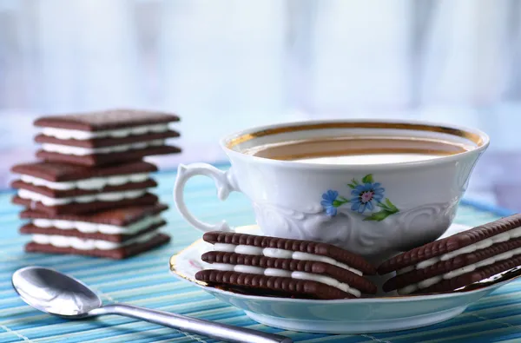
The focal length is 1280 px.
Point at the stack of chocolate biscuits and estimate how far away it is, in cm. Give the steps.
Position in the image: (95, 183)
Edges: (37, 251), (155, 112)
Size in pixels = √((155 − 37)² + (251 − 112)²) = 182 px
Actual size ≈ 8.2 cm
Distance from the camera = focal length × actual size / size in pixels = 1280 × 8.2 / 182 = 57.7 cm
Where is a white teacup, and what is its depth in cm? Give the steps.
Position in the image: (348, 181)
Edges: (176, 183), (468, 181)
Size in pixels = √((468 − 176)² + (183 − 181)²) = 292 px
Actual size ≈ 10.4 cm
Distance from the camera = focal length × actual size / size in pixels = 1280 × 10.4 / 292 = 45.6 cm
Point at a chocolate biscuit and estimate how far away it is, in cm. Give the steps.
Position in the image: (284, 267)
Edges: (202, 257), (374, 285)
Size in pixels = √((374 − 202)² + (285 − 257)²) = 174 px
Actual size ≈ 5.9 cm
Distance from the camera = focal length × actual size / size in pixels = 1280 × 5.9 / 174 = 43.4 cm
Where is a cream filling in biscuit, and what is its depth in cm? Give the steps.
Position in the image: (280, 253)
Edges: (214, 245), (361, 273)
Size in pixels = √((361 − 214)² + (273 − 245)²) = 150 px
Actual size ≈ 5.1 cm
Distance from the camera = focal length × actual size / size in pixels = 1280 × 5.1 / 150 = 43.5 cm
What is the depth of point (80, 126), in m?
0.57
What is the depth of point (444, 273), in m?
0.43
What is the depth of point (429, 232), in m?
0.46
